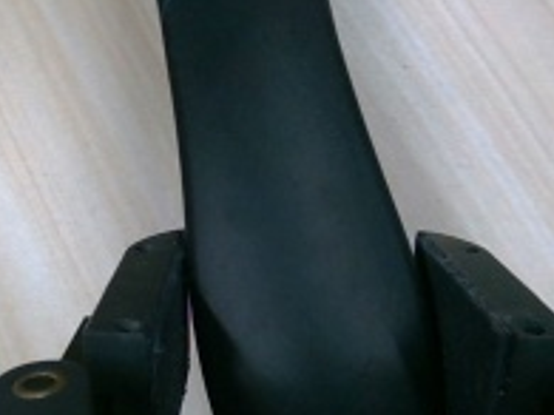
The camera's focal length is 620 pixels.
1. Is the surface at <72, 277> less than 10 cm away from where the picture was taken?
no
2. So how far away from us is the surface at <365, 191> in this picture?
10.3 cm
3. Please determine how far apart the surface at <143, 189> and the surface at <313, 379> are.
12.1 cm
4. Judging from the image, how far is the surface at <288, 368> from the surface at <72, 277>?
11.9 cm
5. From where this photo was taken, how far away is the surface at <470, 160>?
19.2 cm
6. how far is it the surface at <367, 220> to the surface at <470, 160>
10.5 cm
